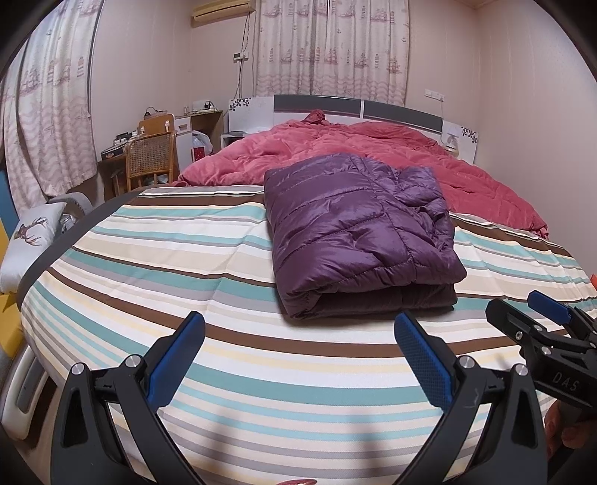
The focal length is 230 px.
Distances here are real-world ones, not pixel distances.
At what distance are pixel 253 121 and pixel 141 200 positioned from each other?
2.086 m

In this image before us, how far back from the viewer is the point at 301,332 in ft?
0.745

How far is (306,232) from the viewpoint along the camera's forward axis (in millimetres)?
246

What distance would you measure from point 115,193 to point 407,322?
2068 mm

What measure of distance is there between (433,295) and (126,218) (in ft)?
2.049

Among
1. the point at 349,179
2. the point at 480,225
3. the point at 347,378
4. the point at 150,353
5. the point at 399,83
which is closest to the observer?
the point at 150,353

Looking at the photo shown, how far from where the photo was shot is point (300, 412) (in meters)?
0.155

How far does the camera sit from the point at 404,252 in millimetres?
210

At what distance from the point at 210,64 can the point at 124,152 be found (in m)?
1.630

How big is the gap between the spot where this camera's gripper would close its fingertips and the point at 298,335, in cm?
10.8

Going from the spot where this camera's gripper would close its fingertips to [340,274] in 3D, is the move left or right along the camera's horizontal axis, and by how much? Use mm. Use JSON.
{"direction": "right", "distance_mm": 40}

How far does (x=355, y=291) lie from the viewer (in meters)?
0.214

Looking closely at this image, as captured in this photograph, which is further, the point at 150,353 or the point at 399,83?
the point at 399,83

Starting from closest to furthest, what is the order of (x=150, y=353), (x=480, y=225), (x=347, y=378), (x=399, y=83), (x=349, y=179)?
(x=150, y=353), (x=347, y=378), (x=349, y=179), (x=480, y=225), (x=399, y=83)

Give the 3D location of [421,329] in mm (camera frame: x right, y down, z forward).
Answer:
(54, 35, 86)

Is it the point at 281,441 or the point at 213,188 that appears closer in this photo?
the point at 281,441

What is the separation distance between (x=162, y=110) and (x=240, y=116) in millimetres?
881

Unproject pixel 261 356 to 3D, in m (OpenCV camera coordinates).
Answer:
(-0.035, 0.103, 0.202)

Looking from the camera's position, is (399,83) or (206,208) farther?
(399,83)

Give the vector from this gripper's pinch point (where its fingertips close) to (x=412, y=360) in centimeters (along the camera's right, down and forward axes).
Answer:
(5.1, 1.4, -4.6)

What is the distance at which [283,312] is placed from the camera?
0.249 metres

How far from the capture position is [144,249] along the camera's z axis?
343mm

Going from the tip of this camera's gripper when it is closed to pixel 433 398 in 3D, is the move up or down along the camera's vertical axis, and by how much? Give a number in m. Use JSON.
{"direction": "down", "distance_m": 0.020}

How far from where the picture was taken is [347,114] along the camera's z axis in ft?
6.651

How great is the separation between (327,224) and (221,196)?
377 mm

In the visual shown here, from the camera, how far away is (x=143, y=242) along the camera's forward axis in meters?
0.362

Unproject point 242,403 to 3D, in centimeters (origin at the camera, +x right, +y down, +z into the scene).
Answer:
(-4.7, 13.1, 15.9)
